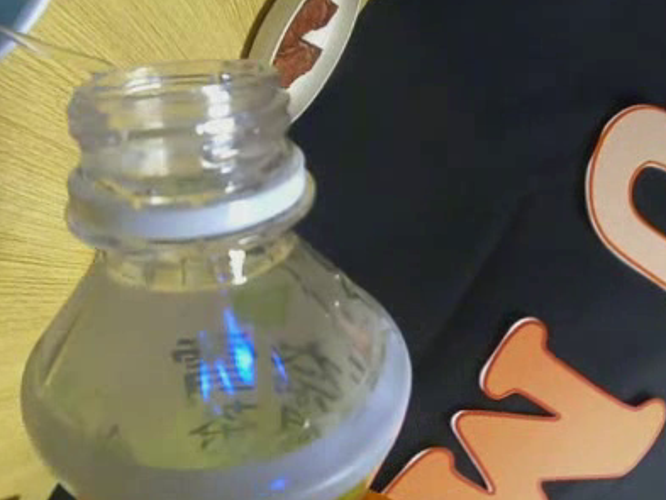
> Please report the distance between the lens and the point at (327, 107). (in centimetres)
Maybe 72.0 cm.
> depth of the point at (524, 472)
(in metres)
The depth is 0.631 m.
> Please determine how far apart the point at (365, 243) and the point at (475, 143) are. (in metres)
That's roughly 0.215 m.
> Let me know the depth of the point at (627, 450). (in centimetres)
About 63.5 cm from the camera.
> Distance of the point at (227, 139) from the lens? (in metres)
0.068 m from the camera.
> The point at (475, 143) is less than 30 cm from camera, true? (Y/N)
N
